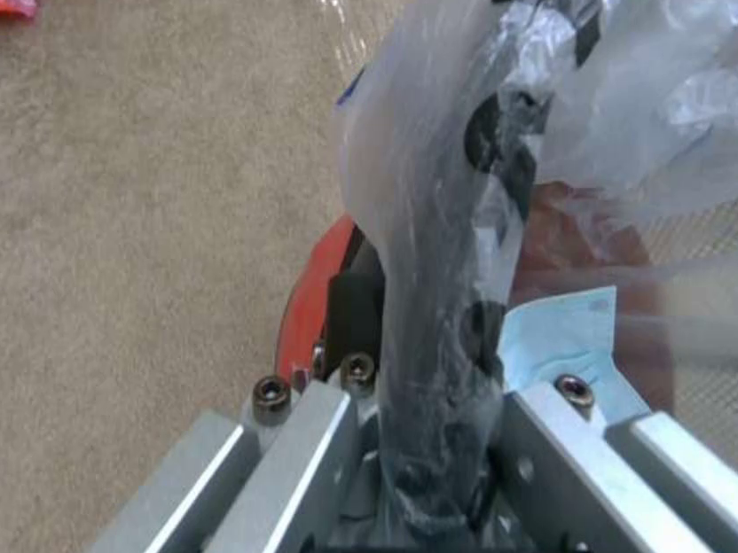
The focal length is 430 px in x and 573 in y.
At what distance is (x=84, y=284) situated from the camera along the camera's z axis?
36.6 centimetres

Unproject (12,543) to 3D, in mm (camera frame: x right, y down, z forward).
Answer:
(-274, 155, 320)

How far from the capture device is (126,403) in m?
0.364

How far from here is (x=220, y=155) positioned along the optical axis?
42.8 cm

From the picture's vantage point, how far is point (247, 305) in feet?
1.361

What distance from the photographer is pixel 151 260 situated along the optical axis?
0.389 metres

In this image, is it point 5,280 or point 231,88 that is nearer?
point 5,280

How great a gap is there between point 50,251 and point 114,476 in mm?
156

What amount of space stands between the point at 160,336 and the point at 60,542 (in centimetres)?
14.0

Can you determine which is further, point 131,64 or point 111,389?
point 131,64

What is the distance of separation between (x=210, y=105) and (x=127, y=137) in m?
0.083

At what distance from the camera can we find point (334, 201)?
467mm

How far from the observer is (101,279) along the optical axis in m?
0.371

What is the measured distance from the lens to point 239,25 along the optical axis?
0.460m

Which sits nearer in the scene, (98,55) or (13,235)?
(13,235)

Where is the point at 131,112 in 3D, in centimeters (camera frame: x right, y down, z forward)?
(-23.0, -12.0, 40.3)

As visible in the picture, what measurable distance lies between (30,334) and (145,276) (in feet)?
0.312

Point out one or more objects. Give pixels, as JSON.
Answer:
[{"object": "blue mask", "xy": [554, 338]}]
